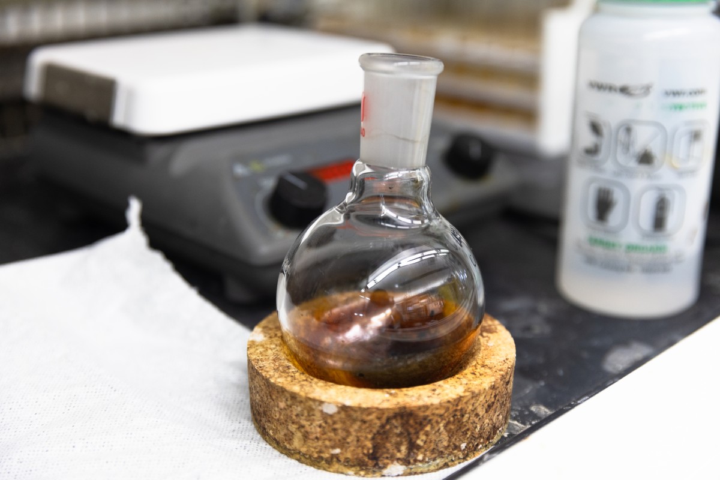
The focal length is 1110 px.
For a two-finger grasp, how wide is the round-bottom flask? ~0.07 m
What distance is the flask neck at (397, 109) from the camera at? ~0.41 m
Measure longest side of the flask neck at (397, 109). ~0.04 m
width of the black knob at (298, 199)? ~0.03 m
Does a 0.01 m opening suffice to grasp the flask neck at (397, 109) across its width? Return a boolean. false
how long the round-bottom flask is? ~0.12 m
